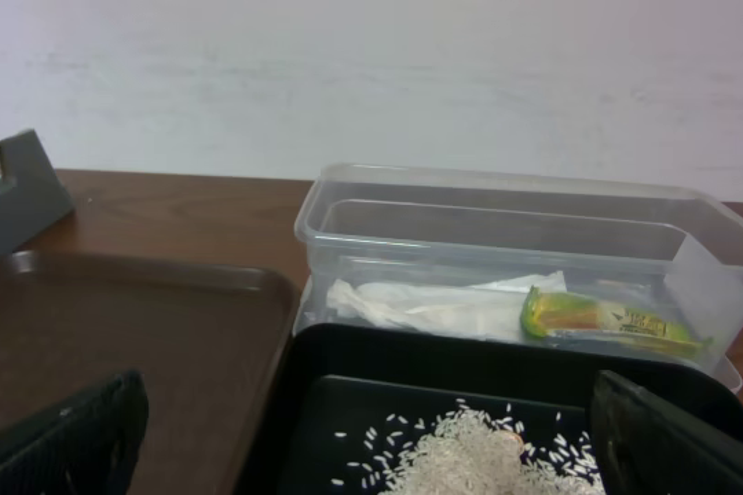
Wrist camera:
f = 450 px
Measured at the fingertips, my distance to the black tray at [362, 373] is 22.5cm.
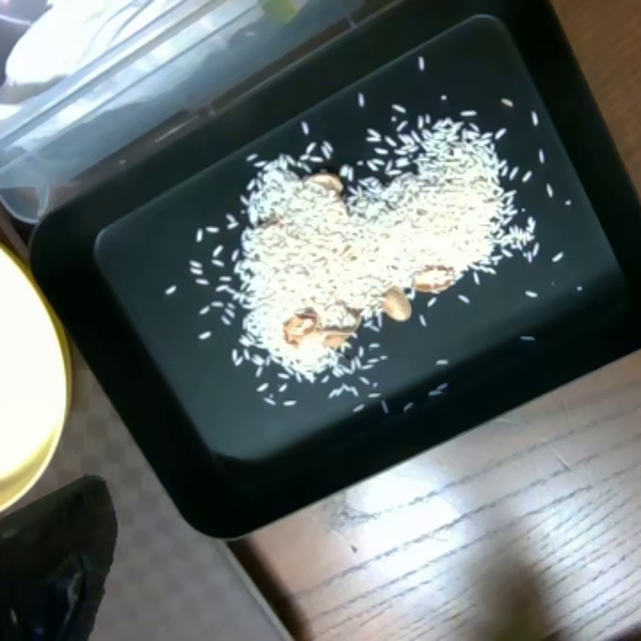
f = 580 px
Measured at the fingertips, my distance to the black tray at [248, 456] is 25.6cm.
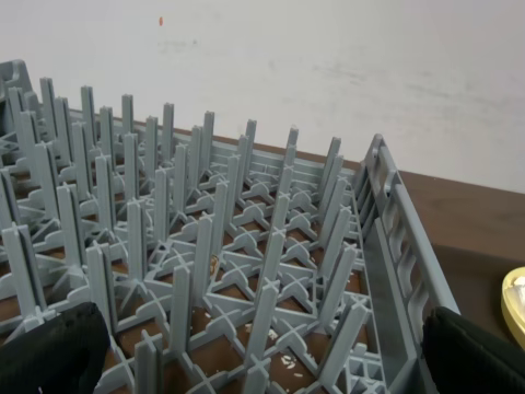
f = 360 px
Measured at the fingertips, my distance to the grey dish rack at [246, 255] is 26.5cm.
